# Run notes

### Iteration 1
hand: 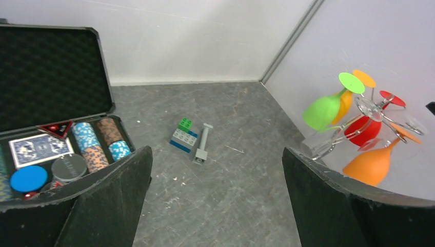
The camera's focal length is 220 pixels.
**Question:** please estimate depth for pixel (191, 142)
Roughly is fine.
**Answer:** 62 centimetres

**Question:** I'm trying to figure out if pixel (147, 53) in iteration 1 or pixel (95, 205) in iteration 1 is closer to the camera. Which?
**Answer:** Pixel (95, 205) in iteration 1

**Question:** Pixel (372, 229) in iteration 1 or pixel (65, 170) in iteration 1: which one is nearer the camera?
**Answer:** Pixel (372, 229) in iteration 1


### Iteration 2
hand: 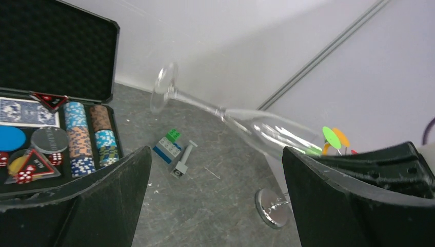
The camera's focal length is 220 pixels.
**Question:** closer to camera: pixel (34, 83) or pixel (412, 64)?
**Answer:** Pixel (34, 83)


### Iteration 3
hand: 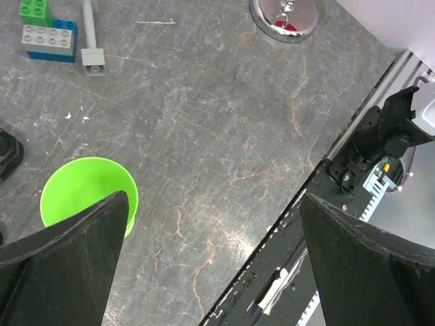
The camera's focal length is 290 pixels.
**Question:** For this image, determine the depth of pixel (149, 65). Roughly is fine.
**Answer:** 50 centimetres

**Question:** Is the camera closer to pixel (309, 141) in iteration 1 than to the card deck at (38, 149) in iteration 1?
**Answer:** No

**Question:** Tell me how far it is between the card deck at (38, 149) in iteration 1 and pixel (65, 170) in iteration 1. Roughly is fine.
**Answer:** 7 centimetres

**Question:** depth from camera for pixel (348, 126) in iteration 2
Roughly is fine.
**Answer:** 85 centimetres

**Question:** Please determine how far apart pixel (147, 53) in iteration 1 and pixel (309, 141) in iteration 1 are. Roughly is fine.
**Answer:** 66 centimetres

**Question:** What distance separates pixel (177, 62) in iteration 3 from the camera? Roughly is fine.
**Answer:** 52 centimetres

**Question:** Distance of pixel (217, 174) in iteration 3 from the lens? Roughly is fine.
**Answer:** 48 centimetres

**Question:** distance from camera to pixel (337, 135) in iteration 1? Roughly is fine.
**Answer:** 73 centimetres

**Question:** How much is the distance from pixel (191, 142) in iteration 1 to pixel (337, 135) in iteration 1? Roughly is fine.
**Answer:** 47 centimetres

